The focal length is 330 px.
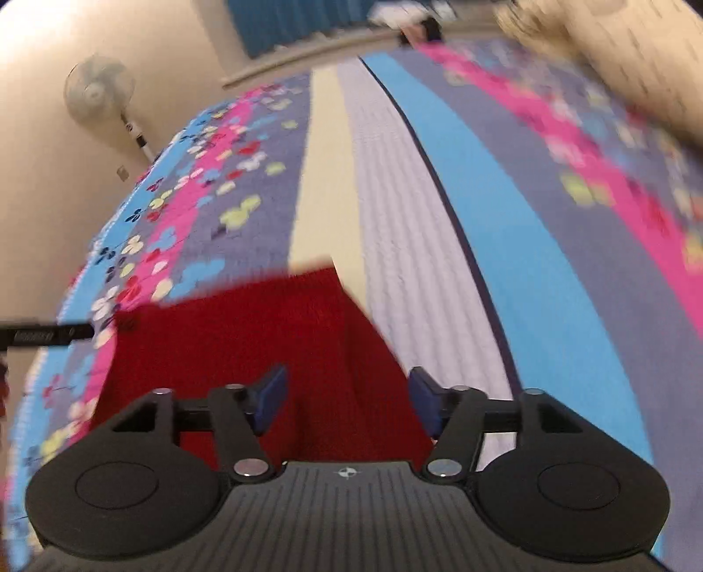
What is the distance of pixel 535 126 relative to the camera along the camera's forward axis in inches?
18.94

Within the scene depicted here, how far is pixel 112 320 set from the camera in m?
0.434

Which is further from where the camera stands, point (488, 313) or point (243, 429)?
point (488, 313)

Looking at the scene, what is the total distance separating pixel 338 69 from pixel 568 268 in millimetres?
1146

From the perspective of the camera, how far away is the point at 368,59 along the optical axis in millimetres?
1072

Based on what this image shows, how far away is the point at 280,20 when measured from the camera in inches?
67.46

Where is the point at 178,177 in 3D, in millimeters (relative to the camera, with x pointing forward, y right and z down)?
(738, -444, -306)

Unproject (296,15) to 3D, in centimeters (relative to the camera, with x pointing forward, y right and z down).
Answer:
(169.5, -36.8, -198.4)

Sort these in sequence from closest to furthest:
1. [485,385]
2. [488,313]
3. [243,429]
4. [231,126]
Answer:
[243,429]
[485,385]
[488,313]
[231,126]

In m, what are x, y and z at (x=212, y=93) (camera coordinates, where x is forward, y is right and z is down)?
(1.576, -0.810, -1.194)

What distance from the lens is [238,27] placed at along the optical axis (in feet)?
5.633

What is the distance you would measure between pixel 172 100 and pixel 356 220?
6.176 feet

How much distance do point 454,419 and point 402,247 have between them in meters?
0.298

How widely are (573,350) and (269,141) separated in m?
0.717

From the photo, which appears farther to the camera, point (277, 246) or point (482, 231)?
point (277, 246)

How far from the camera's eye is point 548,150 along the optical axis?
1.392ft

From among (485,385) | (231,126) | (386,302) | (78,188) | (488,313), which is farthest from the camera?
(78,188)

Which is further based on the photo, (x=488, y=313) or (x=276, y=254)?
(x=276, y=254)

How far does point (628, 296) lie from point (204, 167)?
850mm

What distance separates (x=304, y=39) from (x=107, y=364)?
96.34 inches

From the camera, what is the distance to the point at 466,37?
135.2 cm

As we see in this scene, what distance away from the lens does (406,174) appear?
454mm

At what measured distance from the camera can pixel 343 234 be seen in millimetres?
400
